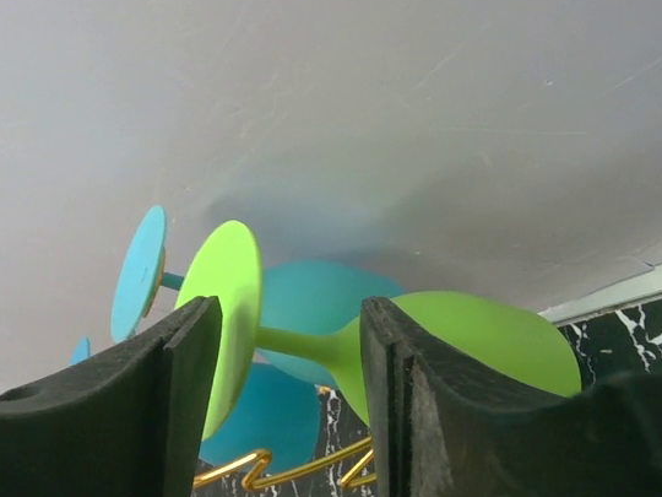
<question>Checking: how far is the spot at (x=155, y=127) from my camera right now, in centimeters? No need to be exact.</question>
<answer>25 cm.</answer>
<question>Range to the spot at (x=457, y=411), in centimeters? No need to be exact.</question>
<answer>6 cm.</answer>
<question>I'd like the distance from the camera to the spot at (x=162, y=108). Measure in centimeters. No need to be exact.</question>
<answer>24 cm.</answer>
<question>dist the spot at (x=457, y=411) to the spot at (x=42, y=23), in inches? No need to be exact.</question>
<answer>9 in.</answer>
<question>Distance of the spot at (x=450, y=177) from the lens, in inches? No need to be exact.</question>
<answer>11 in.</answer>
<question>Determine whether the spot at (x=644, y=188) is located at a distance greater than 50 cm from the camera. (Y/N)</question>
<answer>N.</answer>
